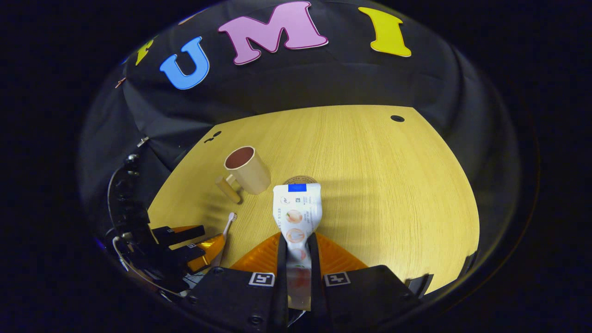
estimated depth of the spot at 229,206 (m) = 0.344
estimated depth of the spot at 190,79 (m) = 0.437
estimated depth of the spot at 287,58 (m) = 0.397
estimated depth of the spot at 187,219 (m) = 0.343
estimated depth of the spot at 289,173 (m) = 0.371
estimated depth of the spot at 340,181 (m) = 0.311
